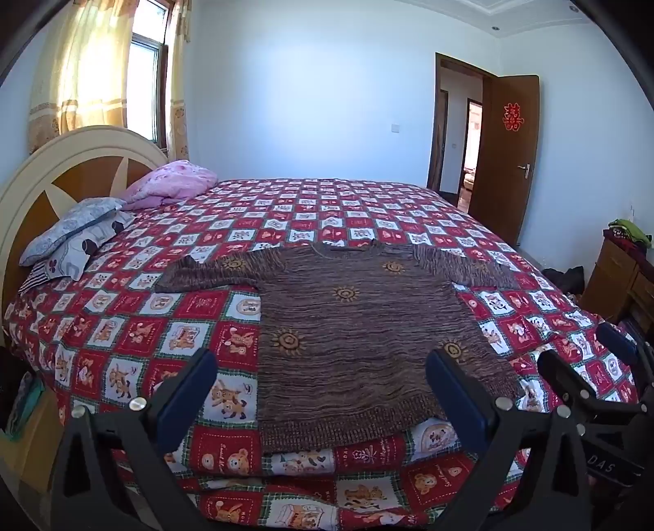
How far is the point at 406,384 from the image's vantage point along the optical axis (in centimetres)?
30.6

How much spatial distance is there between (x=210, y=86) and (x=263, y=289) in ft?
8.156

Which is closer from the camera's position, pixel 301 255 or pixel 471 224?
pixel 301 255

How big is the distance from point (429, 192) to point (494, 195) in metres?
1.551

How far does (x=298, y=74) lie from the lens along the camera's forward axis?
1.787 meters

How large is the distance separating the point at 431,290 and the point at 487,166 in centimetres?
276.1

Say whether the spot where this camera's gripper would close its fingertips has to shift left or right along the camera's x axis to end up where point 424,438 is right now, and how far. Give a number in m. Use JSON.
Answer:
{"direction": "right", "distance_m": 0.127}

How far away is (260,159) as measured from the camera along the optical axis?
7.216 feet

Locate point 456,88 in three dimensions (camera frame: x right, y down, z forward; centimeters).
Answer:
(234.6, -324.8, 284.8)

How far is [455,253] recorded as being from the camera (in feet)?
2.184

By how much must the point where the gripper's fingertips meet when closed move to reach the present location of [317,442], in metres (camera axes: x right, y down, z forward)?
(-0.002, 0.157, 0.115)

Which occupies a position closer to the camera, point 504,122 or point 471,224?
point 471,224

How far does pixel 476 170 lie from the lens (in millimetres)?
2437

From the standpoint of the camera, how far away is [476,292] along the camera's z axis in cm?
49.8

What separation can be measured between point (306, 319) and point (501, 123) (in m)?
2.973

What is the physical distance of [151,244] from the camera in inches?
26.67

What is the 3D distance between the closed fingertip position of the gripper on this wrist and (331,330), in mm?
272

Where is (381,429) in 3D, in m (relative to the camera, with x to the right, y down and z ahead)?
(0.075, 0.182, 0.254)

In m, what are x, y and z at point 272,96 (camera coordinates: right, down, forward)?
(-0.445, -1.726, 1.892)

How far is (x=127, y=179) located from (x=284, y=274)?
1.340 meters

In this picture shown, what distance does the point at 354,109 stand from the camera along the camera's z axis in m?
2.002

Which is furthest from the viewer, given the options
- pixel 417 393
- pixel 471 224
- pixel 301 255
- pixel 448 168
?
pixel 448 168

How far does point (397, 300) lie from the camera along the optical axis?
18.23 inches

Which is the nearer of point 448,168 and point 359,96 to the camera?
point 359,96

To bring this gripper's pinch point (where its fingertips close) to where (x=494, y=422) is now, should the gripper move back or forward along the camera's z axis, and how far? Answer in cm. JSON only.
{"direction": "back", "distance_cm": 7.6}

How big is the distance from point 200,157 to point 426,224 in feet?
7.504

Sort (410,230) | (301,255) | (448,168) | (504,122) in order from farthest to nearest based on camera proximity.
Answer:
1. (448,168)
2. (504,122)
3. (410,230)
4. (301,255)
